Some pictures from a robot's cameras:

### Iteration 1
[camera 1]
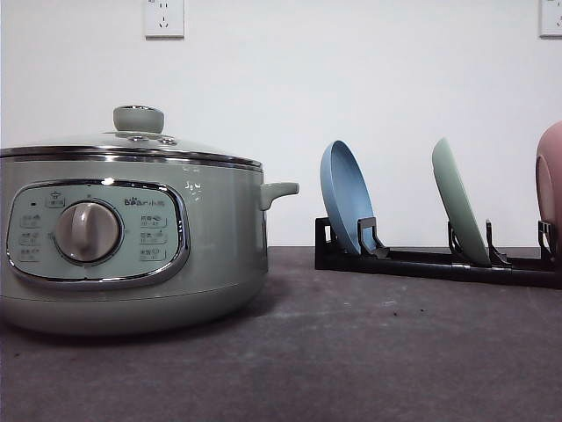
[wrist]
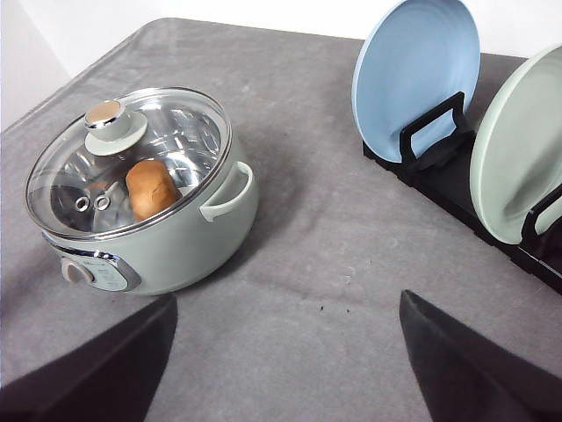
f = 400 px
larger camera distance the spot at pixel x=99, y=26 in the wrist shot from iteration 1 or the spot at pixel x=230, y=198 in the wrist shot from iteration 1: the spot at pixel x=99, y=26 in the wrist shot from iteration 1

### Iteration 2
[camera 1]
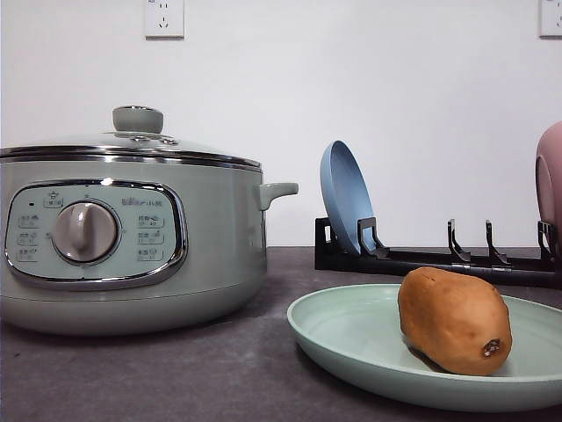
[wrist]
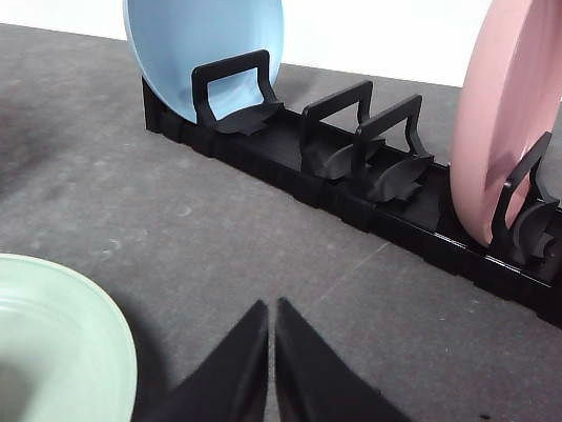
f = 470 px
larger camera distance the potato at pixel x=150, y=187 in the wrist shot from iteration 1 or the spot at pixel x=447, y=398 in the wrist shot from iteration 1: the potato at pixel x=150, y=187 in the wrist shot from iteration 1
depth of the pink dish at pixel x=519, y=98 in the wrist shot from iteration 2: 369 millimeters
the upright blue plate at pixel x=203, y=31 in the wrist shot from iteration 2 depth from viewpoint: 472 millimeters
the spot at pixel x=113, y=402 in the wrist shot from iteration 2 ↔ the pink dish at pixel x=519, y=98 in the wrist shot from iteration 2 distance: 346 millimeters
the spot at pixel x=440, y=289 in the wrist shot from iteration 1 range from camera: 431 millimeters
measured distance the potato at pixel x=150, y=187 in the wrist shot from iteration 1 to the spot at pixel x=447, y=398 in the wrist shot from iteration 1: 434 millimeters
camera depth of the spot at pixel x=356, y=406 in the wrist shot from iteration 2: 77 millimeters
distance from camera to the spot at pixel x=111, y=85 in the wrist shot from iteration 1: 858 millimeters
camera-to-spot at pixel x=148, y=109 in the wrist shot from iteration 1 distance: 522 millimeters
